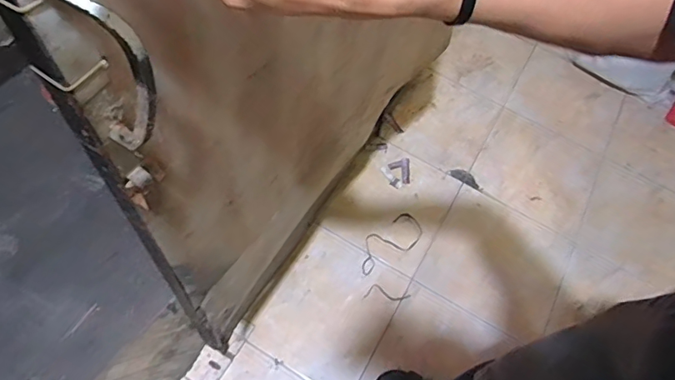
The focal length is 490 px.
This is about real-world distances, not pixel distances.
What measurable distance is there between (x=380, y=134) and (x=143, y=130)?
131.0 cm

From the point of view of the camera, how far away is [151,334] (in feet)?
4.442

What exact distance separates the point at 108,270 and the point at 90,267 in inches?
1.93

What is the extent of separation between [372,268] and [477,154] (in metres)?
0.571

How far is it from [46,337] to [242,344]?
52.4 cm

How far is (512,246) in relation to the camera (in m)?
1.529

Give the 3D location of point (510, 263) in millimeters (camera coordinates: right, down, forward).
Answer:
(533, 227, 1497)

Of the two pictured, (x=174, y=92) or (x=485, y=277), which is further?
(x=485, y=277)

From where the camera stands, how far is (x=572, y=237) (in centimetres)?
159.3

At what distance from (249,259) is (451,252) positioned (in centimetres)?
79.1

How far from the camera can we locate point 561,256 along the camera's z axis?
1.529 m

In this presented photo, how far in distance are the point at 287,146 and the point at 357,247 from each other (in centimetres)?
74.0

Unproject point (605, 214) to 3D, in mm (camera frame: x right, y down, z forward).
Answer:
(908, 83, 1640)

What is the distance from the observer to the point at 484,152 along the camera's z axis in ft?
5.546

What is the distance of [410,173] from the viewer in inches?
63.91

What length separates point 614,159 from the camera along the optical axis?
169.5 centimetres

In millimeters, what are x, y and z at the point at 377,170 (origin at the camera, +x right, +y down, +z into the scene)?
(136, -66, 1622)

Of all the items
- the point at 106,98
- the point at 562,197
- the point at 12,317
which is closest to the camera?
the point at 106,98

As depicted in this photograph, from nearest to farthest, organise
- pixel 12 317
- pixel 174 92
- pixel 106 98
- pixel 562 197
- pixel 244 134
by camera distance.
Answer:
pixel 106 98, pixel 174 92, pixel 244 134, pixel 12 317, pixel 562 197

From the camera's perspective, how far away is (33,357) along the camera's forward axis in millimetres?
1300

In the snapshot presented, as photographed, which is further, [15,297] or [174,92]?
[15,297]

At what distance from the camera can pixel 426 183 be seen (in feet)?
5.282

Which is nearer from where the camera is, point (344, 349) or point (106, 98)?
point (106, 98)
